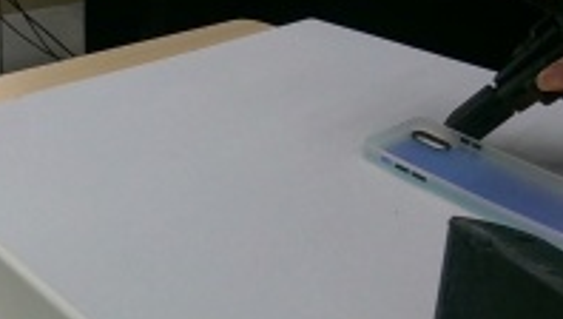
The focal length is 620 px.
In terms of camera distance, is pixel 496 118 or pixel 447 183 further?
pixel 496 118

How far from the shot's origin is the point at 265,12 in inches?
54.23

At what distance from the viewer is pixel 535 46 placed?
1.495 feet

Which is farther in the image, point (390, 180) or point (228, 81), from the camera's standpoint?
point (228, 81)

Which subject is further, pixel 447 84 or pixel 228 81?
pixel 447 84

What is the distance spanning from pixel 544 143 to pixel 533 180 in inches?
2.85

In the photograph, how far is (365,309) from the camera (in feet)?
1.007

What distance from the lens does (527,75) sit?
0.451 metres

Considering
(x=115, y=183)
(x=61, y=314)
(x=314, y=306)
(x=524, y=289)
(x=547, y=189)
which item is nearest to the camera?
(x=524, y=289)

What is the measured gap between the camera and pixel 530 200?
1.392 ft

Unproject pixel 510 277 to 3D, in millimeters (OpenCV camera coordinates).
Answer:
(30, 16, 90)

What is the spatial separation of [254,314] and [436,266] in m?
0.115

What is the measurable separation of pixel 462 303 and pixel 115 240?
0.246 meters

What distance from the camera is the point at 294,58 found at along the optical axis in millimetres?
619

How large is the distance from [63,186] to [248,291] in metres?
0.135

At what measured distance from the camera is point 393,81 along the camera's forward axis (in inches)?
23.26

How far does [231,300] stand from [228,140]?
173 mm

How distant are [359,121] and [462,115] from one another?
74 millimetres

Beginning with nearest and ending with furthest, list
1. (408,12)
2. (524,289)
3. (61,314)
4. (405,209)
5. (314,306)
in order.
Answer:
1. (524,289)
2. (61,314)
3. (314,306)
4. (405,209)
5. (408,12)

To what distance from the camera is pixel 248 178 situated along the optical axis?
40.2 centimetres

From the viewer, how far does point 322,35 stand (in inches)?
27.04

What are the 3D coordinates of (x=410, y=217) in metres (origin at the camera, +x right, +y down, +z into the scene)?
(0.075, 0.036, 0.394)

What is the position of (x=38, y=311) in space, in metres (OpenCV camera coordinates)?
(-0.061, 0.038, 0.145)
